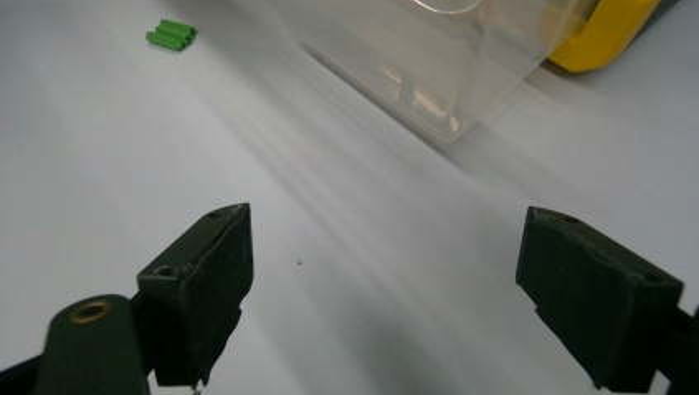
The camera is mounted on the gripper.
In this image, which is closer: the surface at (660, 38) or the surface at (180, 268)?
The surface at (180, 268), by the look of it.
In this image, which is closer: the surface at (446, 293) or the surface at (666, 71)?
The surface at (446, 293), by the look of it.
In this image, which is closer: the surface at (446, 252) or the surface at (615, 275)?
The surface at (615, 275), by the look of it.
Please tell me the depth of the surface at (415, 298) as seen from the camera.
It's roughly 14.0 centimetres from the lens.
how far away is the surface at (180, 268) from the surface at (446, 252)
They're about 11.0 centimetres apart.
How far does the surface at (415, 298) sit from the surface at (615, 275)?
Somewhere around 8.2 centimetres.
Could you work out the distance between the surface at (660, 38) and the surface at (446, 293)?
I get 19.0 centimetres.
